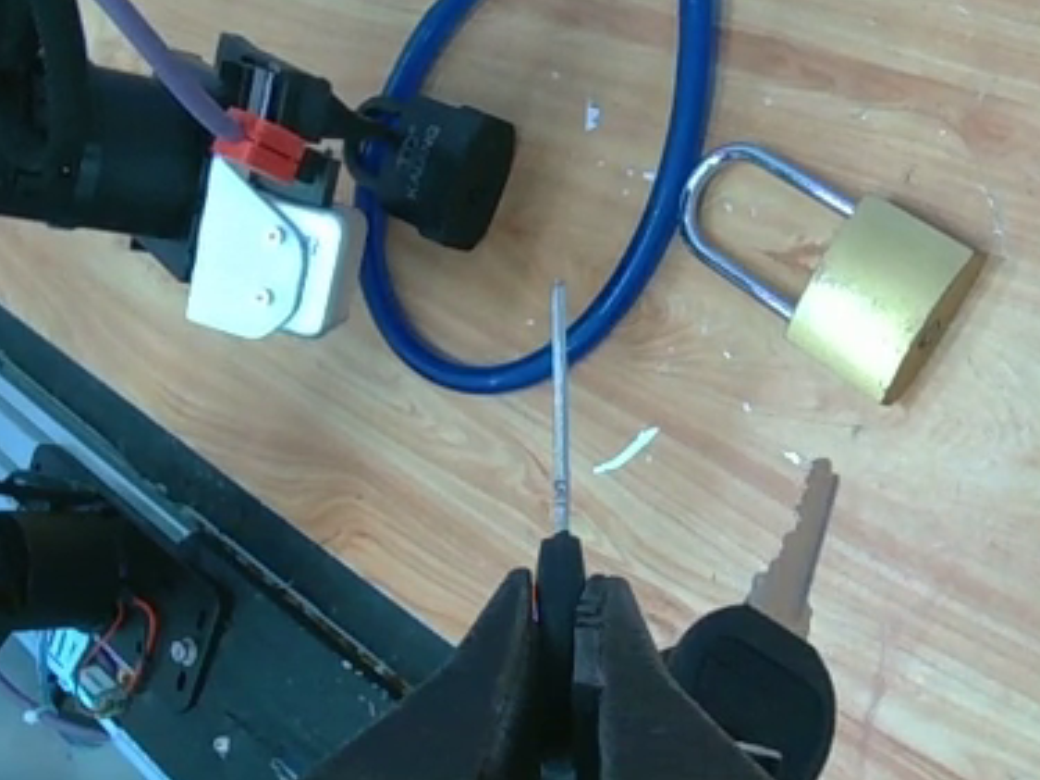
If the arm picks up objects in order from the right of the image to the left, which does it grab first, the brass padlock @ (872, 312) or the black padlock @ (431, 167)?
a. the brass padlock
b. the black padlock
-> a
If the camera were pointing due north, would the brass padlock @ (872, 312) be east or west of the black padlock @ (431, 167)?
a. east
b. west
-> a
